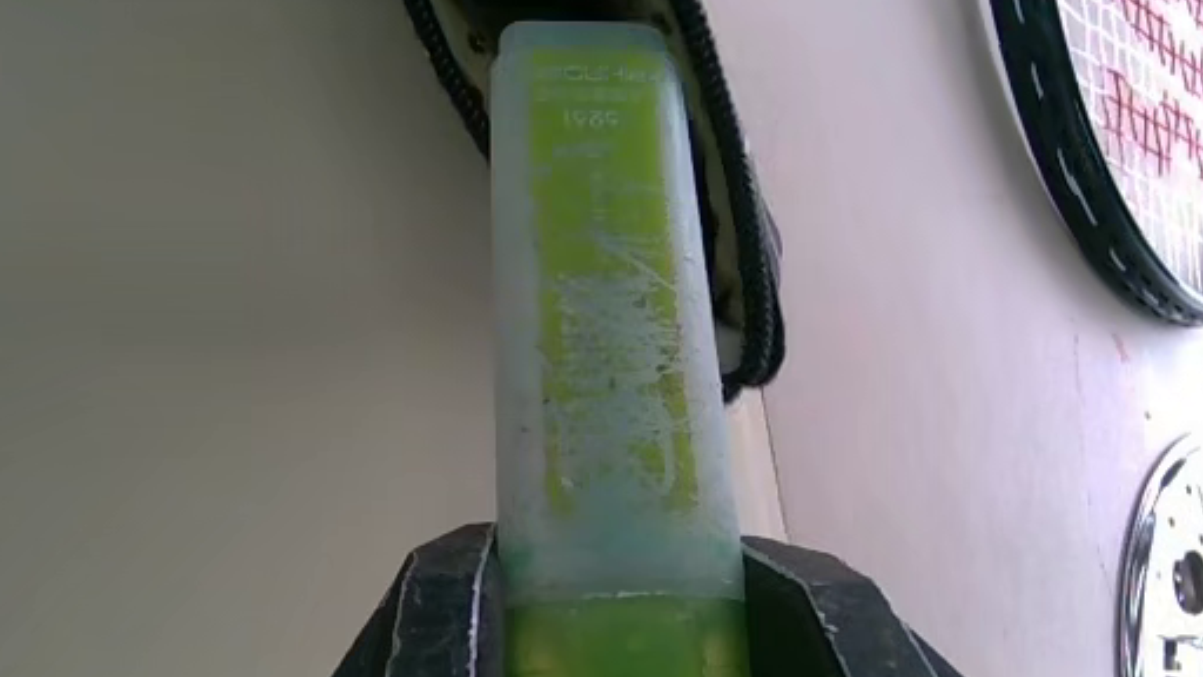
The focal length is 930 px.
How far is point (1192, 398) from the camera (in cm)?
37.9
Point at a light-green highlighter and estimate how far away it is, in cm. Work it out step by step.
Position in the image: (595, 365)
Opposite edges: (498, 511), (735, 501)
Size in the image = sqrt((735 - 498)**2 + (511 - 501)**2) = 237 px
Real size ~ 2.3 cm
Distance from the camera = focal length * real size / size in the image = 930 * 2.3 / 237 = 9.0 cm
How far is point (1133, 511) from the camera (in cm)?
34.3
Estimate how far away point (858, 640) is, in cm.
7.1
